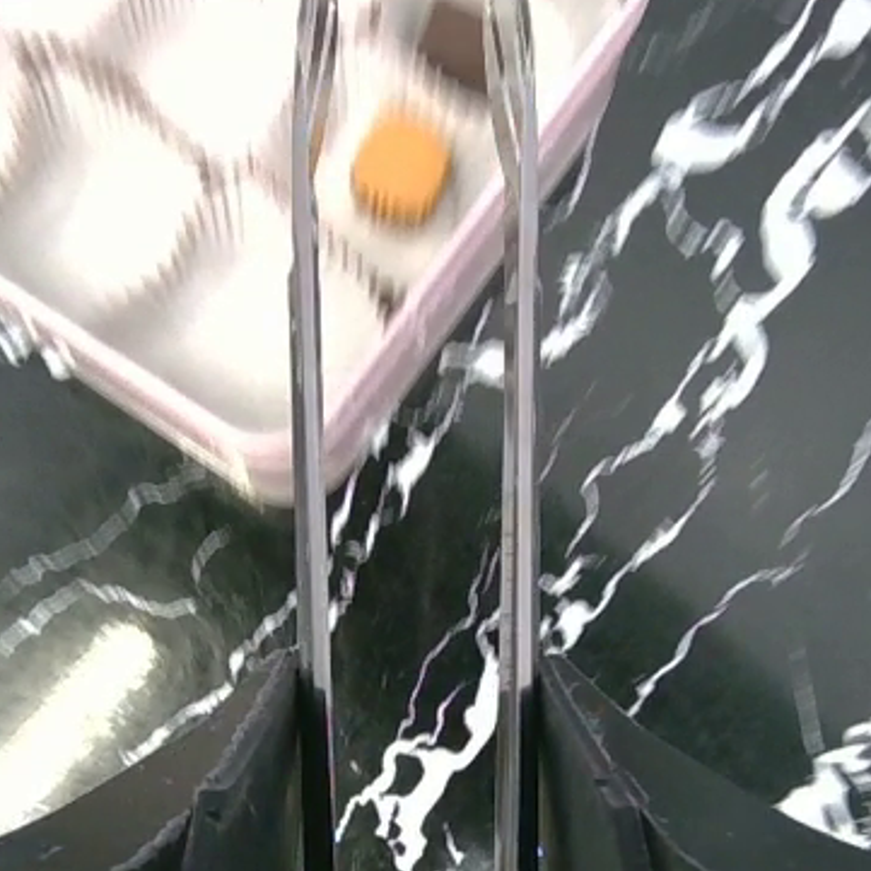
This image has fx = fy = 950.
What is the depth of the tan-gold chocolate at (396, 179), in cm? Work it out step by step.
Actual span ~ 3.2 cm
Endpoints: (378, 220), (422, 121)
Span in the image = sqrt((422 - 378)**2 + (220 - 121)**2) = 108 px
Distance = focal length * actual span / span in the image = 950 * 3.2 / 108 = 28.1 cm
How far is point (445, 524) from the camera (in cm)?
27.8
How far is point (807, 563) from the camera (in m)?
0.282
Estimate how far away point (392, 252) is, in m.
0.263
